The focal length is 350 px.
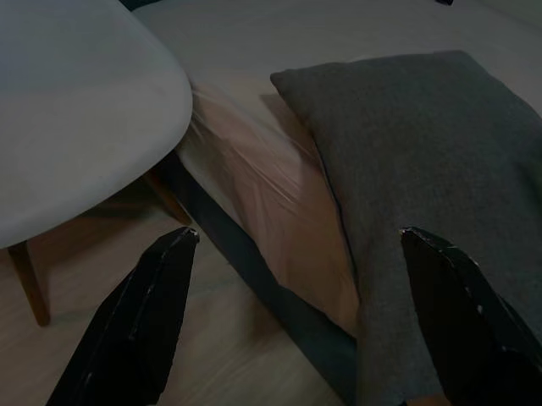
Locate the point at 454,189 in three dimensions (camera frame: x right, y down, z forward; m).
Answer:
(0.155, -0.009, 0.296)

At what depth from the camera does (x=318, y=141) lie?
0.382m

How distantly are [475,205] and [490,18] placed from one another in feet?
2.715

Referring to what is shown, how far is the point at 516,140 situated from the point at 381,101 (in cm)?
13.3

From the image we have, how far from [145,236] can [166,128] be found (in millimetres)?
429

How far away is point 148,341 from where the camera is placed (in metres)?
0.073

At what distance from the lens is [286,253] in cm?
52.9

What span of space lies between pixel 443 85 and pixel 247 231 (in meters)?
0.373

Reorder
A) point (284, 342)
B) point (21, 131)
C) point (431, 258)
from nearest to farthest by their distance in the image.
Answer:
point (431, 258) < point (21, 131) < point (284, 342)

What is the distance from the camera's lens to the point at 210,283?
803 mm

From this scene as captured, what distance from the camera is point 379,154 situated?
1.088 feet

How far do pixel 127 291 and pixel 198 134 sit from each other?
1.721 feet

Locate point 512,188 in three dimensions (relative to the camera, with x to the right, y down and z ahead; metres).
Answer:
(0.204, -0.011, 0.292)

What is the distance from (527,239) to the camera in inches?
10.62

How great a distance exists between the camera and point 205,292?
0.792m

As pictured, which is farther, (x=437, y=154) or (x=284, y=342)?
(x=284, y=342)

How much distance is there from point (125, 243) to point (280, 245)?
1.551ft

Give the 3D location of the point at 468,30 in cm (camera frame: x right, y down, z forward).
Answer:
(46.3, -40.7, 81.6)

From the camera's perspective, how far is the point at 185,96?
51.9 cm

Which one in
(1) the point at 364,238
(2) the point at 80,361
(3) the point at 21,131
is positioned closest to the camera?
(2) the point at 80,361

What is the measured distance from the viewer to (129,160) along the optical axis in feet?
1.513

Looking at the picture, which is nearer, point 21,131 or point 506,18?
point 21,131

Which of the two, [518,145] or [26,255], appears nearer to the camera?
[518,145]
